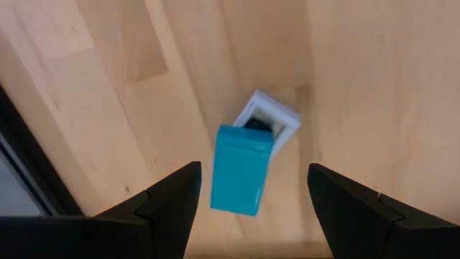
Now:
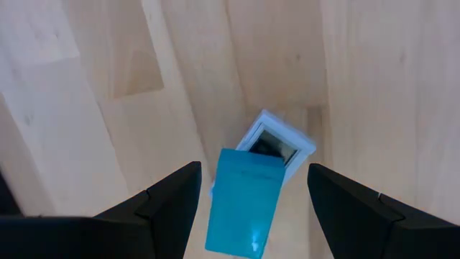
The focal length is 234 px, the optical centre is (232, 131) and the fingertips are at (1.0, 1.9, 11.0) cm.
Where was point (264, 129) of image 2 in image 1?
[256, 109]
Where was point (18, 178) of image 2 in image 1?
[53, 150]
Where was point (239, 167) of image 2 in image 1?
[235, 142]
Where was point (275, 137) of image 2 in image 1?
[266, 115]
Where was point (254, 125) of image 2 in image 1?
[248, 105]
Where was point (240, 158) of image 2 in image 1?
[236, 134]
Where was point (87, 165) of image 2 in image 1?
[109, 141]
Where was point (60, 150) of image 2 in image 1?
[86, 129]
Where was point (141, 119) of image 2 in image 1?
[151, 100]
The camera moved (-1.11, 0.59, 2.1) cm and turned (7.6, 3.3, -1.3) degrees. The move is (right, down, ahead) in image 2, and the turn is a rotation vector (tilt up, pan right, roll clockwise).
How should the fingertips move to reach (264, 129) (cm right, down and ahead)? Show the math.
Match in image 1: (256, 109)
Lens distortion: small
Corrected for the turn = (256, 109) rotated by (-7.6, -3.3, 1.3) degrees = (243, 141)
Parallax in x = 243 - 264 = -21 px
Pixels from centre = 243 - 232 = 11 px
Depth = (focal length × move right - pixels from centre × move ahead) / parallax = (234 × (-1.11) - 11 × 2.1) / (-21) = (-259.74 - 23.1) / (-21) = -282.84 / (-21) = 13.5 cm
Right of the camera = (x - centre x) × depth / focal length = (264 - 232) × 13.5 / 234 = 1.8 cm
Down from the camera = (y - centre y) × depth / focal length = (129 - 131) × 13.5 / 234 = -0.1 cm
Offset = (right, down, depth) - fingertips = (1.8, -0.1, 13.5) - (1.0, 1.9, 11.0) = (0.8, -2.0, 2.5) cm
Between the fingers? no
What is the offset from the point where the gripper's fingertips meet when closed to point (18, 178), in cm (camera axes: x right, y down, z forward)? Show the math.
Match in image 1: (53, 150)
Lens distortion: small
Corrected for the turn = (53, 150) rotated by (-7.6, -3.3, 1.3) degrees = (26, 179)
Parallax in x = 26 - 18 = 8 px, too small to triangulate
Estimated depth ≈ 17.4 cm
Right of the camera ≈ -16.2 cm
Down from the camera ≈ 3.5 cm
Offset = (right, down, depth) - fingertips = (-16.2, 3.5, 17.4) - (1.0, 1.9, 11.0) = (-17.2, 1.6, 6.4) cm
Between the fingers? no
